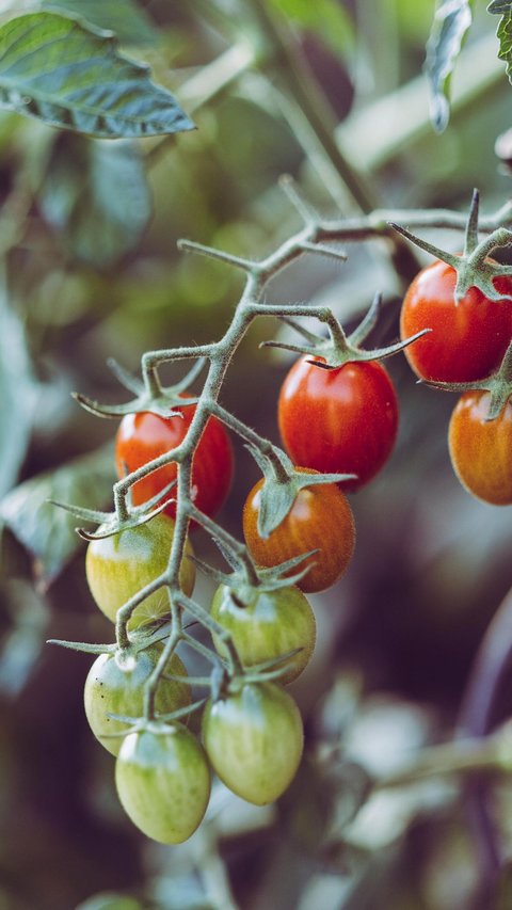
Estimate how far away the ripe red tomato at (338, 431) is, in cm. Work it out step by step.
Edge pixels: (349, 362), (348, 488)
Actual size ≈ 2.8 cm
Size in the image = √((349 - 348)² + (488 - 362)²) = 126 px
Focal length ≈ 2030 px
Distance = focal length × actual size / size in the image = 2030 × 2.8 / 126 = 45.1 cm
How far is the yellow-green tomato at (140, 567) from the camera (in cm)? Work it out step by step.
Edge pixels: (89, 590), (192, 550)
Actual size ≈ 2.4 cm
Size in the image = √((192 - 89)² + (590 - 550)²) = 110 px
Distance = focal length × actual size / size in the image = 2030 × 2.4 / 110 = 44.3 cm
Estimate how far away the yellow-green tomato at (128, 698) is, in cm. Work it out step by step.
Edge pixels: (87, 720), (178, 656)
Actual size ≈ 2.3 cm
Size in the image = √((178 - 87)² + (720 - 656)²) = 111 px
Distance = focal length × actual size / size in the image = 2030 × 2.3 / 111 = 42.1 cm
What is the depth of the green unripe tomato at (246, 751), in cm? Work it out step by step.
Edge pixels: (255, 681), (255, 805)
Actual size ≈ 2.5 cm
Size in the image = 805 - 681 = 124 px
Distance = focal length × actual size / size in the image = 2030 × 2.5 / 124 = 40.9 cm
